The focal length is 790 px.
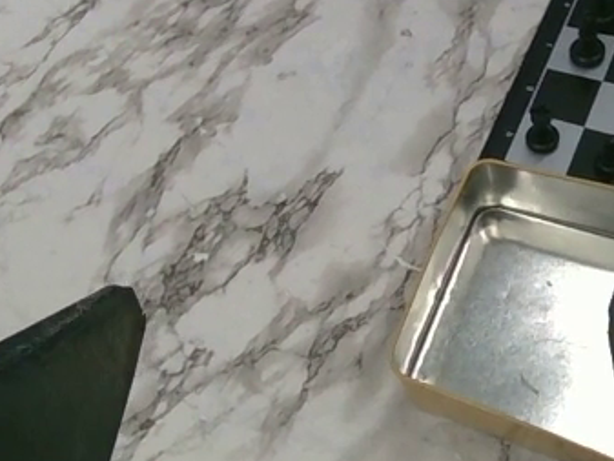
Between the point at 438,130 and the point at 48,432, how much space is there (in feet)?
1.18

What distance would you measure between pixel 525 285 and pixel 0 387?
0.32 meters

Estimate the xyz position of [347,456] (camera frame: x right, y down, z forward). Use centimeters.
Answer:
(2.0, 10.6, 37.6)

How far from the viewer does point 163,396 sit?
418 mm

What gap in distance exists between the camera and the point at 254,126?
0.48m

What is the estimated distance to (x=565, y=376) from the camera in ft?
1.18

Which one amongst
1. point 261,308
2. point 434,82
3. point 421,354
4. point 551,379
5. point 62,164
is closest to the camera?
point 551,379

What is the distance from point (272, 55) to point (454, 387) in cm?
24.7

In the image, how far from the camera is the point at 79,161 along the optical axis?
509 mm

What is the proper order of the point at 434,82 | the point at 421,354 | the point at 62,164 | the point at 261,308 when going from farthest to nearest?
the point at 62,164
the point at 434,82
the point at 261,308
the point at 421,354

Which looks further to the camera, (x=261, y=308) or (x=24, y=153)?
(x=24, y=153)

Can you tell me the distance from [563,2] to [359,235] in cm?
18.2

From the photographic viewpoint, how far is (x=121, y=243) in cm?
47.0

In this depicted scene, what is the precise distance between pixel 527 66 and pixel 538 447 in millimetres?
209

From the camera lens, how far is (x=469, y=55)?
464 mm

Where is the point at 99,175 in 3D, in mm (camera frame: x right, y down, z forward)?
(-124, -34, 499)

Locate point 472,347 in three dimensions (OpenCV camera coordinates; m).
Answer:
(0.081, 0.056, 0.379)

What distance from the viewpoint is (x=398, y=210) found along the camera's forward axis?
16.90 inches

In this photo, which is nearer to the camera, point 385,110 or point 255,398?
point 255,398

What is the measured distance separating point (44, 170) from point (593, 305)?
340 millimetres

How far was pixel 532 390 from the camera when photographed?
361 mm

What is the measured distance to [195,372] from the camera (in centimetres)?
41.9

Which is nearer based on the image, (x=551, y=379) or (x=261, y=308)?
(x=551, y=379)
